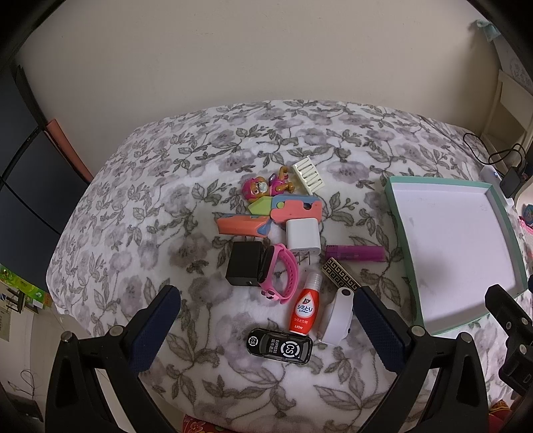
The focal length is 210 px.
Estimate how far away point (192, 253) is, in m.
0.294
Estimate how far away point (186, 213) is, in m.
0.339
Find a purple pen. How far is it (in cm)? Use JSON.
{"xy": [361, 253], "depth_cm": 23.9}
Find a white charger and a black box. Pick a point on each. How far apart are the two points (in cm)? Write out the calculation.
White charger: at (302, 230), depth ≈ 25.3 cm
Black box: at (247, 254), depth ≈ 24.8 cm
Offset in the image plane ≈ 7.5 cm
Depth offset = 25.3 − 24.8 = 0.5 cm
Distance = √(offset in the image plane² + depth offset²) = √(7.5² + 0.5²) = 7.5 cm
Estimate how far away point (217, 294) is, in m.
0.255
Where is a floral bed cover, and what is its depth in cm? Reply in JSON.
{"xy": [141, 230], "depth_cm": 34.0}
